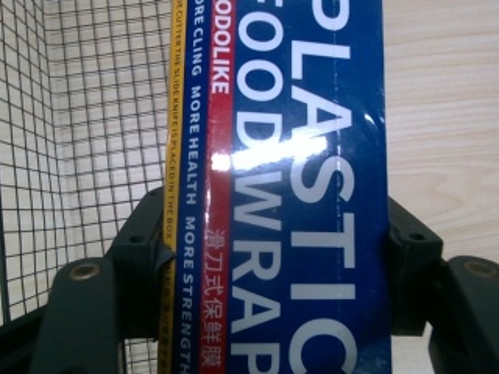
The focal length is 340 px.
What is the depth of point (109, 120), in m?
0.261
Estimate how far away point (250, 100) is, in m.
0.078
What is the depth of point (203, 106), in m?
0.077
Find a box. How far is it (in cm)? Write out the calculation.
Pixel: (276, 309)
Opposite edges: (166, 186), (385, 186)
Size in pixels = 385 - 166 = 219 px
True size ≈ 5.1 cm
Depth = focal length × true size / size in pixels = 340 × 5.1 / 219 = 7.9 cm
